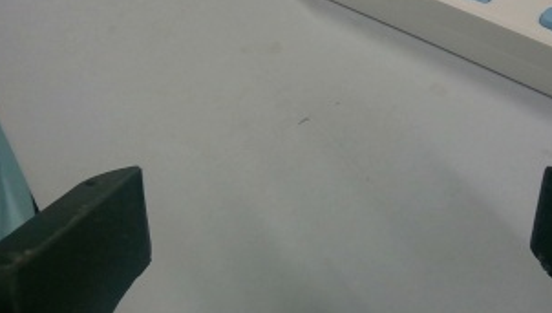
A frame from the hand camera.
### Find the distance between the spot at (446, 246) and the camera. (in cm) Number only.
15.7

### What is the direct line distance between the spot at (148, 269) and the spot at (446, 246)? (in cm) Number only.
12.1

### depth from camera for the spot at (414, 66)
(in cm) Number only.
20.3

